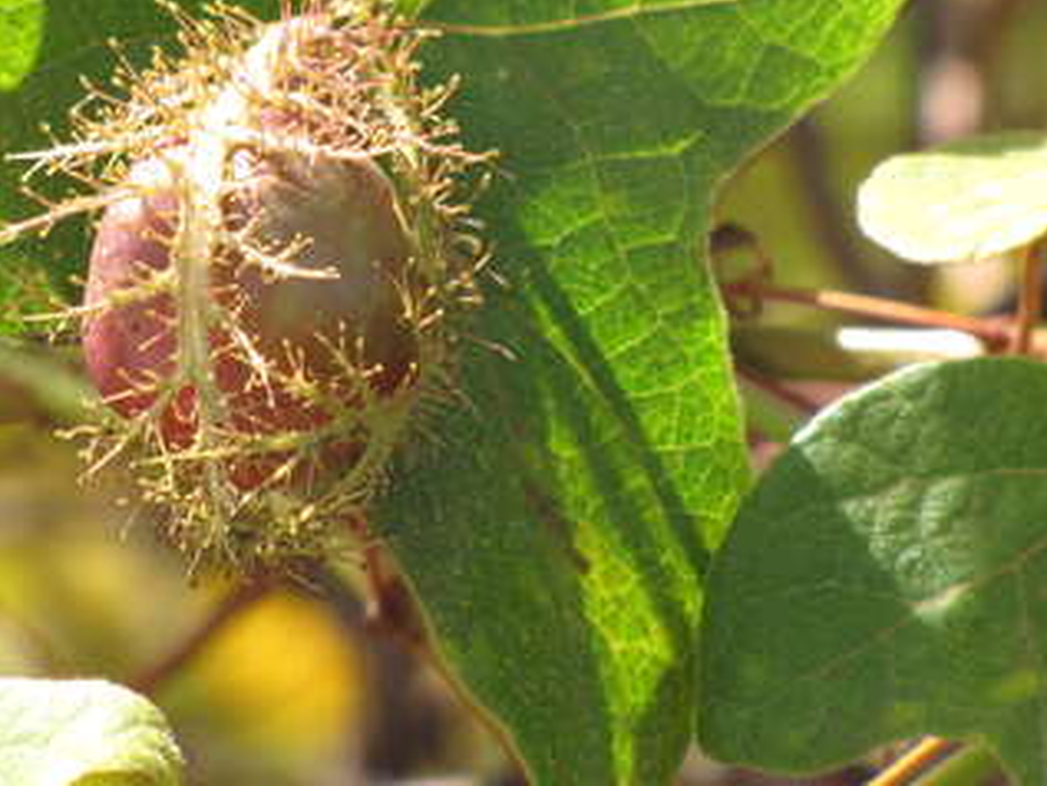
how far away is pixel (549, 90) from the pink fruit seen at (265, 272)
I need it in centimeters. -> 2.7
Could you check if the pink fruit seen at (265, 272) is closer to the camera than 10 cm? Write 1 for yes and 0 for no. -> 0
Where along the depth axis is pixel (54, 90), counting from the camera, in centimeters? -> 24.3
